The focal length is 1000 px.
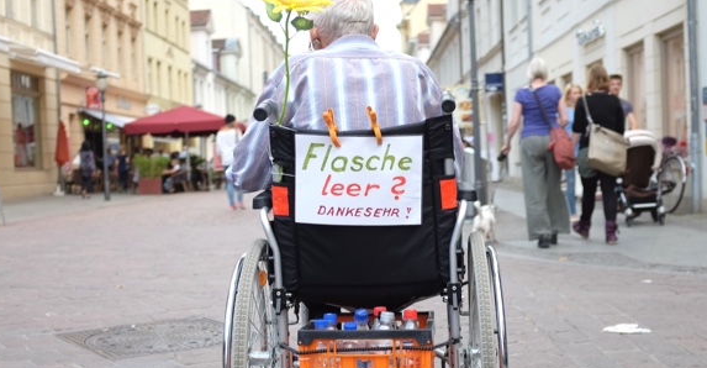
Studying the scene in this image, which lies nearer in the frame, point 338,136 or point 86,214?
point 338,136

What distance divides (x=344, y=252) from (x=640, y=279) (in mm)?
5062

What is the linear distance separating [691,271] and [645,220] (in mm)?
5099

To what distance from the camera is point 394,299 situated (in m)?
3.22

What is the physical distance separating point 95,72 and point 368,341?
3323 centimetres

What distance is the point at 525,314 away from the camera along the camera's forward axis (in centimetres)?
616

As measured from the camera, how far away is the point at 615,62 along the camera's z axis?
17.6m

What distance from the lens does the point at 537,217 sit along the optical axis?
383 inches

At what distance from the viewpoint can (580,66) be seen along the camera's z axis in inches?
803

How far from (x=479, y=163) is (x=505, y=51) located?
1641 cm

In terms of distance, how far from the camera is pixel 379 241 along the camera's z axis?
122 inches

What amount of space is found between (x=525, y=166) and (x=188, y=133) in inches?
912

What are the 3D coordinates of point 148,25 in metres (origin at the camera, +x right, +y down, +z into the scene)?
(-9.56, -7.40, 47.10)

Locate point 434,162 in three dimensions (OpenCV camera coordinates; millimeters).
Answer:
(251, -66, 3093)

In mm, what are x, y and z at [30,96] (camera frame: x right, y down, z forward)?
(-9590, -2579, 29911)

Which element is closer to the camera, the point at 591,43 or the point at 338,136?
the point at 338,136

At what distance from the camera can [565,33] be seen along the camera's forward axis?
21517mm

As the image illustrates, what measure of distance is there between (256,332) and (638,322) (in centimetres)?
327

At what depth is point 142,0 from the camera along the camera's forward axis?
45274 millimetres

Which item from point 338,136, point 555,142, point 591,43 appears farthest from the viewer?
point 591,43

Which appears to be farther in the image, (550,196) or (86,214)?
(86,214)

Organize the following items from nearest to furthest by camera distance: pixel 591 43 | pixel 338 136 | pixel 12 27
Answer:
pixel 338 136
pixel 591 43
pixel 12 27

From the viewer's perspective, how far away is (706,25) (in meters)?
12.8
